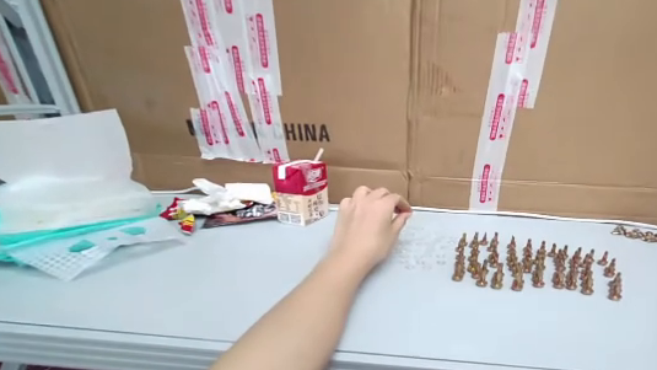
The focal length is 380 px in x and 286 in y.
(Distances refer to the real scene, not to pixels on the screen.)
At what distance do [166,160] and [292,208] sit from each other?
0.292 m

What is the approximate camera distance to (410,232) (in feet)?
1.608

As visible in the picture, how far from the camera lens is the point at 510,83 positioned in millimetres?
503

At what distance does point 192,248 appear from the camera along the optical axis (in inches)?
19.98

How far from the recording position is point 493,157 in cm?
54.4

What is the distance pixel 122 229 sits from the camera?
0.479 metres

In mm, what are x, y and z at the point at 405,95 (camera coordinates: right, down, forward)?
(111, -168, 563)

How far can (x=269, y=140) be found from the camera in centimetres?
65.6

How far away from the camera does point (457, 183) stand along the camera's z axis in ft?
1.881

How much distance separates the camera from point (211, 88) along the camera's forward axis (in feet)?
2.126

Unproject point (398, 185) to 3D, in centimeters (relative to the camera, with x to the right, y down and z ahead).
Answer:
(11.1, 0.1, 61.4)

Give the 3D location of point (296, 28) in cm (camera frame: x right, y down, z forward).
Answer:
(-3.3, -26.9, 57.8)

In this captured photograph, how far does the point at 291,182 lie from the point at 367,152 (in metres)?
0.152

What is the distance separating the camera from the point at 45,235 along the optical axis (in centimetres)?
44.9

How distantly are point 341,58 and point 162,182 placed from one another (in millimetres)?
409
